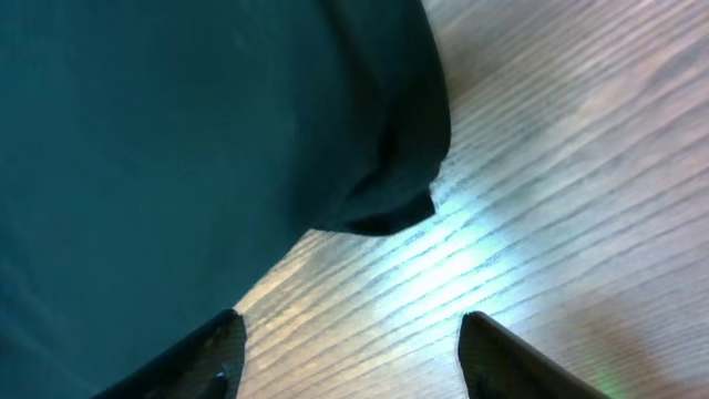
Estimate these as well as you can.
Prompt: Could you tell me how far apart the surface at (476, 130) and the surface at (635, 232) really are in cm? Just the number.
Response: 7.9

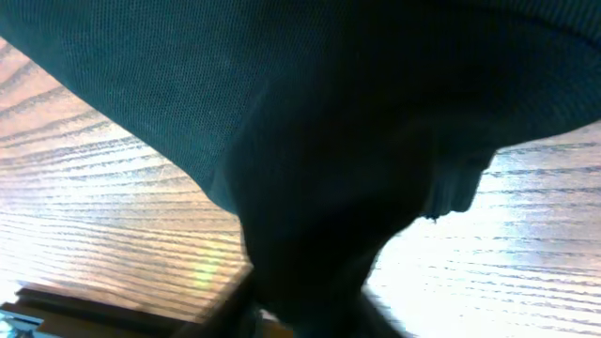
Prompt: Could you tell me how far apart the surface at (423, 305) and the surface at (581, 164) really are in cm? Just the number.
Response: 8.3

